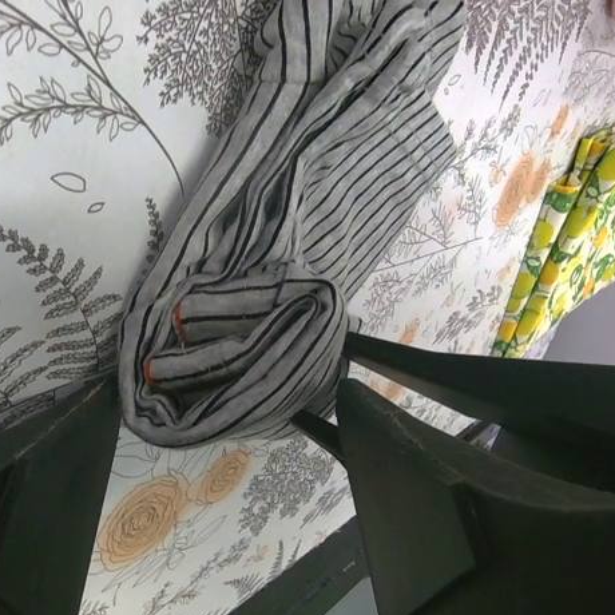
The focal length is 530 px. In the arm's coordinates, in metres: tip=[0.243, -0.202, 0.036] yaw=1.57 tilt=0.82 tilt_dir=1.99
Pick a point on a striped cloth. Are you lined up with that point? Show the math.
Striped cloth: pixel (337, 143)
Spot straight below the gripper: (225, 389)
Offset right in the image ≈ 0.053 m
Offset up in the image ≈ 0.058 m
Image right, in the arm's axes = (cos(yaw), sin(yaw)) = (cos(1.57), sin(1.57)) = (0.001, 1.000)
Image up, in the arm's axes = (-sin(yaw), cos(yaw)) = (-1.000, 0.001)
Move = offset right × image right + offset up × image up = 0.053 × (0.001, 1.000) + 0.058 × (-1.000, 0.001) = (-0.058, 0.053) m
Goal = tip + move = (0.243, -0.202) + (-0.058, 0.053) = (0.185, -0.149) m
Length of the move = √((-0.058)² + 0.053²) = 0.079 m
Lined up (within 0.02 m)? 0.079 ≥ 0.02, so no
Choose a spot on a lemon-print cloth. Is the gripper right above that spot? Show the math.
Lemon-print cloth: pixel (595, 210)
Spot straight below the gripper: (225, 389)
Offset right in the image ≈ 0.364 m
Offset up in the image ≈ -0.037 m (measured in the arm's xy plane; from this camera angle, the point appears above the landing spot)
Image right, in the arm's axes = (cos(yaw), sin(yaw)) = (cos(1.57), sin(1.57)) = (0.001, 1.000)
Image up, in the arm's axes = (-sin(yaw), cos(yaw)) = (-1.000, 0.001)
Move = offset right × image right + offset up × image up = 0.364 × (0.001, 1.000) + (-0.037) × (-1.000, 0.001) = (0.037, 0.364) m
Goal = tip + move = (0.243, -0.202) + (0.037, 0.364) = (0.280, 0.162) m
Length of the move = √(0.037² + 0.364²) = 0.366 m
Lined up (within 0.02 m)? 0.366 ≥ 0.02, so no
